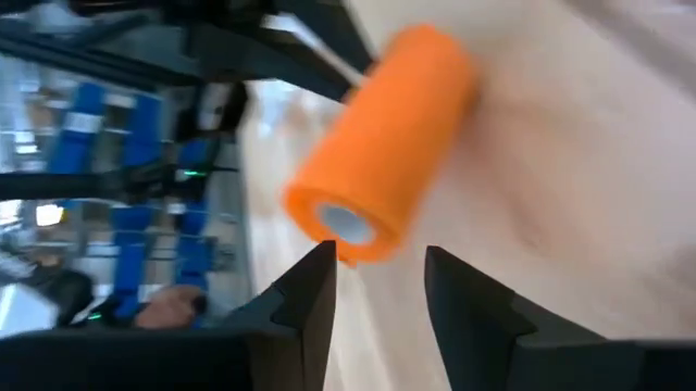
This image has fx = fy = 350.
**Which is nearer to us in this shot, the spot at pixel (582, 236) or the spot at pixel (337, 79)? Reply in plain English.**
Comparing the spot at pixel (582, 236) and the spot at pixel (337, 79), the smaller distance from the camera belongs to the spot at pixel (582, 236).

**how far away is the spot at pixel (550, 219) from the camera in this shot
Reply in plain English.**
The spot at pixel (550, 219) is at a depth of 127 mm.

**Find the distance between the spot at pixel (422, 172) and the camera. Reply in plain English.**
Looking through the camera, the spot at pixel (422, 172) is about 121 mm away.

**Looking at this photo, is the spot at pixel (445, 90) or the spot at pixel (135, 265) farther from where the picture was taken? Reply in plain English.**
For the spot at pixel (445, 90) versus the spot at pixel (135, 265), the deeper object is the spot at pixel (135, 265).

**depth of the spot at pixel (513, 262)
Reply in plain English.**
The spot at pixel (513, 262) appears at a camera distance of 138 mm.

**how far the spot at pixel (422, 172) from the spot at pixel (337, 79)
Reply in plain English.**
From the spot at pixel (422, 172) to the spot at pixel (337, 79) it is 64 mm.

